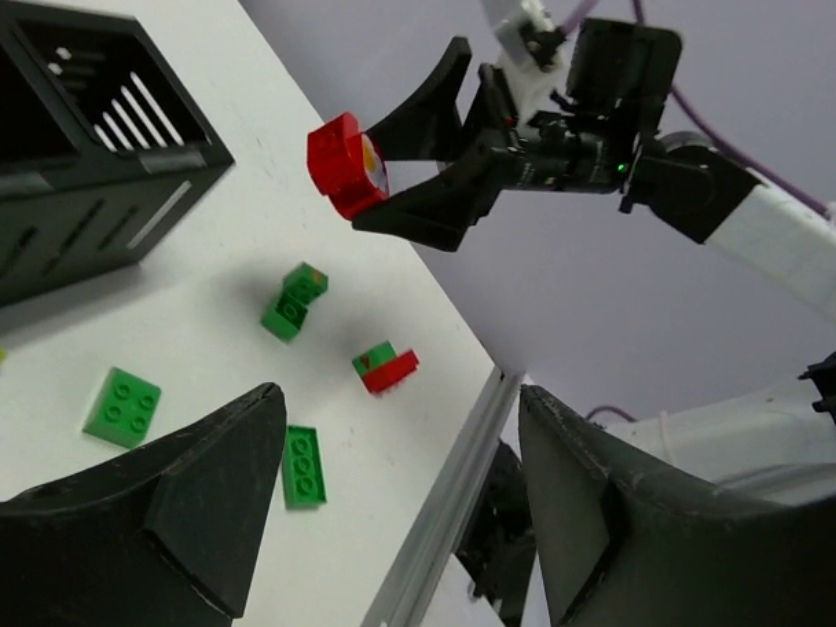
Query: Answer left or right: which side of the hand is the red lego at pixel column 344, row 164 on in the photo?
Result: left
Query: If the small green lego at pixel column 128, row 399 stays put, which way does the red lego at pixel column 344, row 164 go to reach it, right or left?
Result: left
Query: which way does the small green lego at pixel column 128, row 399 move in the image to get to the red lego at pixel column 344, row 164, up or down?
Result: up
